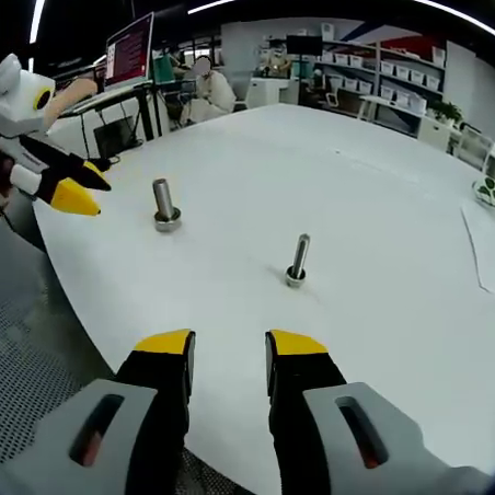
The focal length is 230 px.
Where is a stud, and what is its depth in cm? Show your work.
Position in the image: (164, 203)
Edges: (165, 179), (168, 231)
Size in pixels = √((168 - 165)² + (231 - 179)²) = 52 px
Real size ≈ 6.7 cm
Depth = focal length × real size / size in pixels = 230 × 6.7 / 52 = 29.6 cm
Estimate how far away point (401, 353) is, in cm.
14.1
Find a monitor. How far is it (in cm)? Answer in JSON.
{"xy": [129, 52], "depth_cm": 57.1}
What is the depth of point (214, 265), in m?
0.250
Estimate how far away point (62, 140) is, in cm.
165.8
